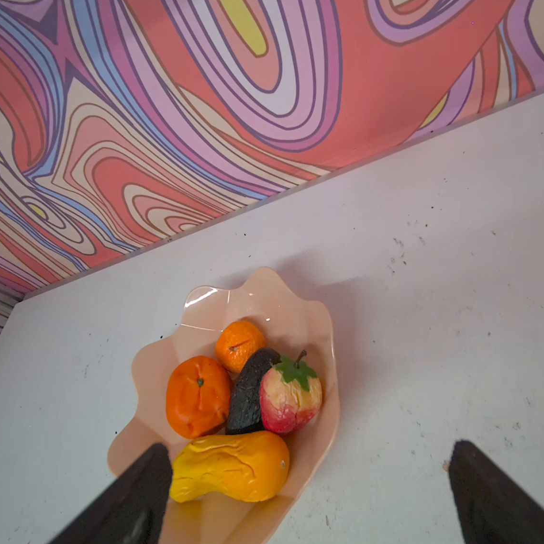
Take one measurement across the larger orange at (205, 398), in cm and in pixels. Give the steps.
Actual span ≈ 6.4 cm
Opposite edges: (166, 393), (229, 402)
Apparent span = √((229 − 166)² + (402 − 393)²) = 64 px
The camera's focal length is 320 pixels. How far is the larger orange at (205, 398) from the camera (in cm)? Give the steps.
Depth = focal length × actual span ÷ apparent span = 320 × 6.4 ÷ 64 = 32.0 cm
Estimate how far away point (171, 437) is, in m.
0.353
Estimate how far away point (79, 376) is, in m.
0.509
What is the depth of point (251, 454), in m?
0.263
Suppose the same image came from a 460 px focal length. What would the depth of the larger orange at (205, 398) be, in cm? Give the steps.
Depth = focal length × actual span ÷ apparent span = 460 × 6.4 ÷ 64 = 46.0 cm
